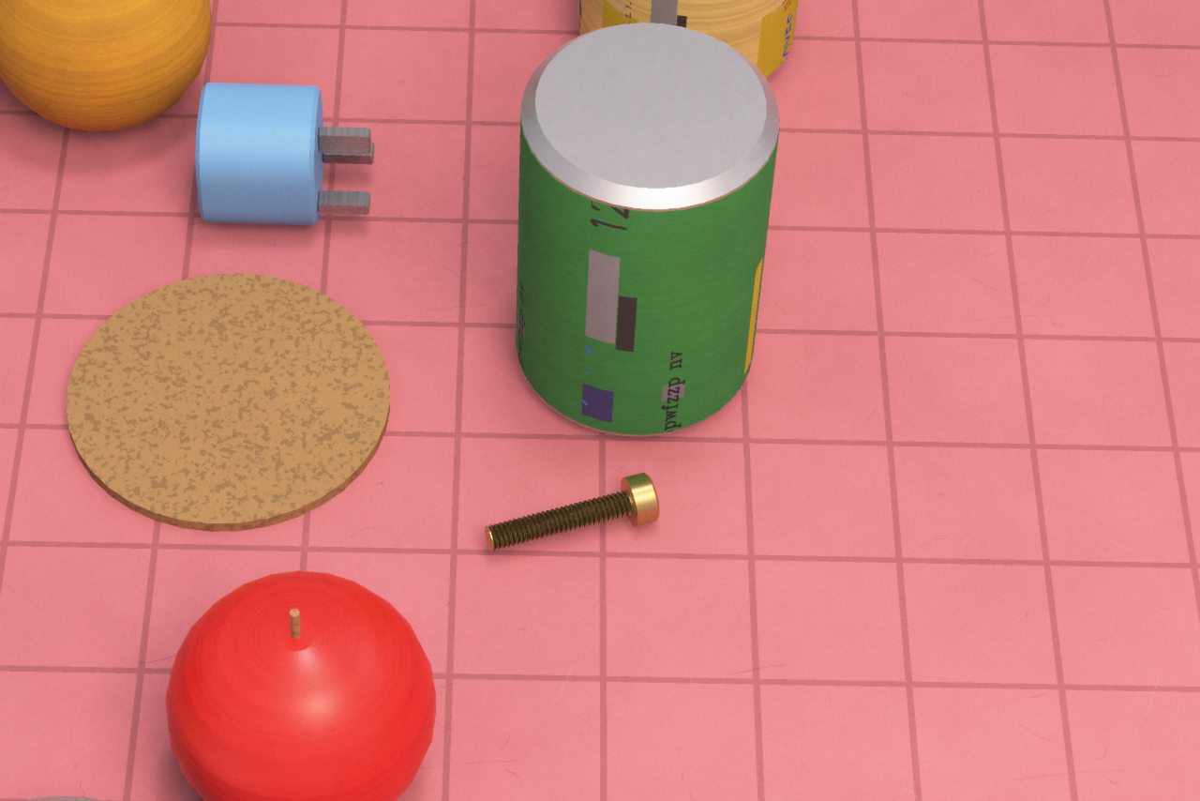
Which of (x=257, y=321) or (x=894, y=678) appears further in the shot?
(x=257, y=321)

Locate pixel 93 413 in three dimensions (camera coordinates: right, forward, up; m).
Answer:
(-0.154, 0.916, -0.004)

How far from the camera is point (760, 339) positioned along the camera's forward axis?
94.9cm

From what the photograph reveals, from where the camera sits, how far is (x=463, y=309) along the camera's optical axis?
95.3 centimetres

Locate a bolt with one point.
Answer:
[577, 515]

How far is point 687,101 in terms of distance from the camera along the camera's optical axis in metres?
0.860

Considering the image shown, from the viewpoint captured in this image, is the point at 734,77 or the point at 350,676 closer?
the point at 350,676

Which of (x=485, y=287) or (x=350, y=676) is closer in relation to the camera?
(x=350, y=676)

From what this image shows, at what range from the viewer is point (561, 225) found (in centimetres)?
85.8

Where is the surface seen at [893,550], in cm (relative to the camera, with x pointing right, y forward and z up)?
(8.8, 89.9, -4.5)

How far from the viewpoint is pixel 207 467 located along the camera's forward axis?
2.968 feet

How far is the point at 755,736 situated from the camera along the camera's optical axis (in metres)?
0.856

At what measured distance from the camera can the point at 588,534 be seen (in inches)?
35.40

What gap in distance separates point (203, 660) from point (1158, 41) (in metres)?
0.430

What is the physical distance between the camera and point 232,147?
3.086ft

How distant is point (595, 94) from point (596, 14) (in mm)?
147

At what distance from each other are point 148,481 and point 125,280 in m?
0.084

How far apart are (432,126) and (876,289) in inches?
6.25

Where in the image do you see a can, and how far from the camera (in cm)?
[642, 226], 84.4 cm
